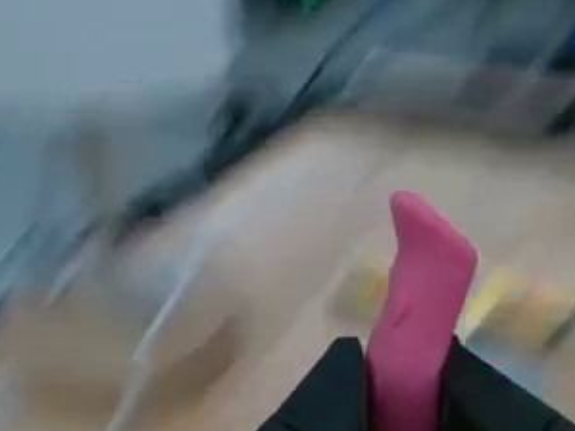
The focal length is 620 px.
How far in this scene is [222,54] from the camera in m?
0.297

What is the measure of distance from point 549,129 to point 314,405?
0.716 m

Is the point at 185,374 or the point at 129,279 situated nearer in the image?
the point at 185,374

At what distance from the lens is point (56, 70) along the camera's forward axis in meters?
0.236

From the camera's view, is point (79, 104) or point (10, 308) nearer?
point (79, 104)

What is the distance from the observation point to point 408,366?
90 millimetres

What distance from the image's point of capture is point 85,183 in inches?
13.22

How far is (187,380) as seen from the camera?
1.108 feet

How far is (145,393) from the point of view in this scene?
325mm

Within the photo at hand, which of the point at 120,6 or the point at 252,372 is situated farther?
the point at 252,372

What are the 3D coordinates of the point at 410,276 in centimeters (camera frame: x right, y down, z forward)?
(2.0, 1.0, 10.0)

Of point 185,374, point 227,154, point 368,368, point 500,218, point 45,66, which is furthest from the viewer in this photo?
point 227,154

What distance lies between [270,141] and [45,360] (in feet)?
1.285

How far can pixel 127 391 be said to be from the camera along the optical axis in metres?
0.319

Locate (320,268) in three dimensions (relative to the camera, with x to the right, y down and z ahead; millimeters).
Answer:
(25, 40, 470)

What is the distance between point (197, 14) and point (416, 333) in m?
0.209

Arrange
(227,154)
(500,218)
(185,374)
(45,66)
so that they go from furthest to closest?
(227,154)
(500,218)
(185,374)
(45,66)

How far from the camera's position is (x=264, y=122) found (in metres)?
0.698

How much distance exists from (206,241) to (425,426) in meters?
0.431

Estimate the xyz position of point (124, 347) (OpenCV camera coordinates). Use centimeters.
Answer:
(-8.8, 7.2, 34.2)

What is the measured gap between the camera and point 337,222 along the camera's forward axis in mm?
531

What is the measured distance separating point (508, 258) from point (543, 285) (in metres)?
0.040

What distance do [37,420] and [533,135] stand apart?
0.582 meters
